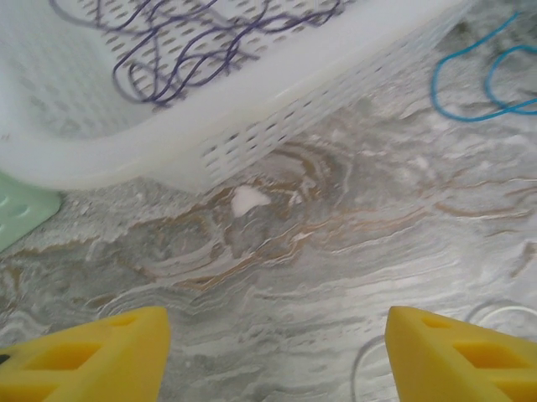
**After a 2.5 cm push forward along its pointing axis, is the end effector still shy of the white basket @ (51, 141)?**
No.

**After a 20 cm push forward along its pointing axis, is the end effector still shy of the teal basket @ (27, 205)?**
No.

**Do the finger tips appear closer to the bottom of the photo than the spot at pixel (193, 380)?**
No.

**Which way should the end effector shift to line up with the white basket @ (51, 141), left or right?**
left

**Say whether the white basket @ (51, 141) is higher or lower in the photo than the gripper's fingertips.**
Higher.

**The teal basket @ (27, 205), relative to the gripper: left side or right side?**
Left!

